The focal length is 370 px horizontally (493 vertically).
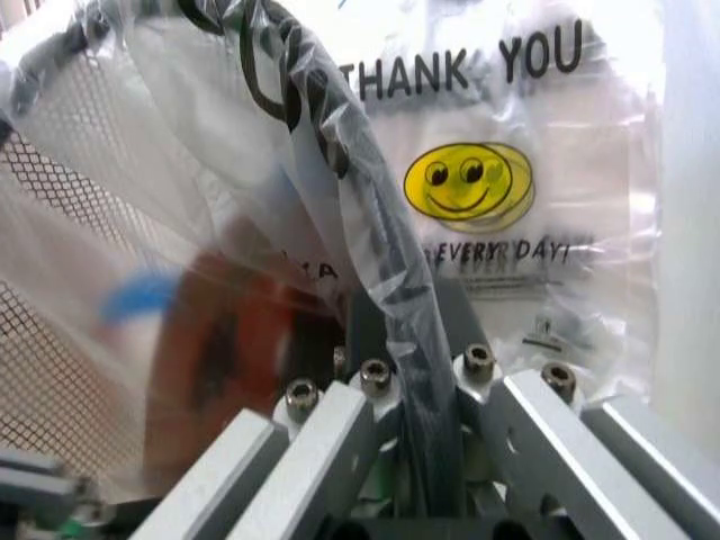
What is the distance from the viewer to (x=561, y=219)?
0.349 meters

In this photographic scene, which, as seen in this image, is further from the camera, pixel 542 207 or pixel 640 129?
pixel 542 207

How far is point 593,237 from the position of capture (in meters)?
0.329

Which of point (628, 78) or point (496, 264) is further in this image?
point (496, 264)

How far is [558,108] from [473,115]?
0.076 metres

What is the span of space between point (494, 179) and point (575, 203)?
0.245ft

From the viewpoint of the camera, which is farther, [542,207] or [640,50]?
[542,207]

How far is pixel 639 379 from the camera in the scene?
0.315 metres

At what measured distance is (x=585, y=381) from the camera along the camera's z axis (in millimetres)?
345

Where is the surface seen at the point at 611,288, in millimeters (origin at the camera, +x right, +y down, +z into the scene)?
(228, 11, 326)

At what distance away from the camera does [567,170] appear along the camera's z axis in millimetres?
335

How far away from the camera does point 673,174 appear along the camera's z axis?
0.335 metres

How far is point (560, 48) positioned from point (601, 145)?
0.235 feet

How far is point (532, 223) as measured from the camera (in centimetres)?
36.6

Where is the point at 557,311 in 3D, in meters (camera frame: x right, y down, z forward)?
(0.201, 0.030, 0.366)

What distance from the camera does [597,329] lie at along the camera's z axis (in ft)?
1.118

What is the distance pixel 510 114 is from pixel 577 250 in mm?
117

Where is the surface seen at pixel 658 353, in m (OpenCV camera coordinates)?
(0.304, 0.062, 0.366)

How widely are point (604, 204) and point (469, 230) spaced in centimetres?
11.9

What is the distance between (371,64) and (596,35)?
7.78 inches

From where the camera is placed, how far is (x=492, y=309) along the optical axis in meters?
0.394
